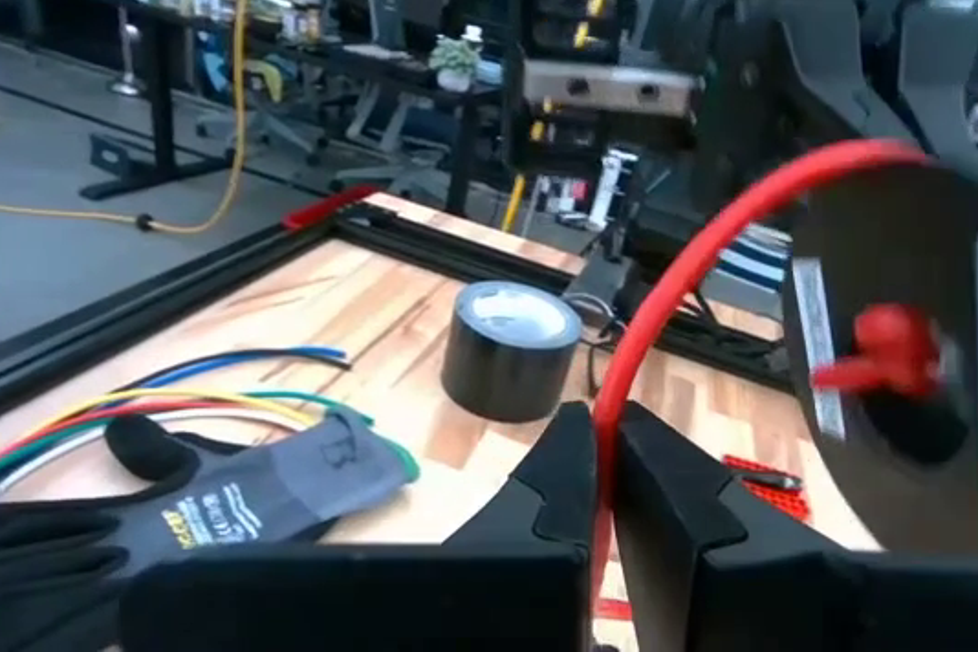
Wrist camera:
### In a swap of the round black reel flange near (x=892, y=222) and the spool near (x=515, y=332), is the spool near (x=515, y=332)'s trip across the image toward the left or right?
Right

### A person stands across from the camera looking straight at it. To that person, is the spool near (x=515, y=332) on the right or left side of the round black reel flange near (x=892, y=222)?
Right

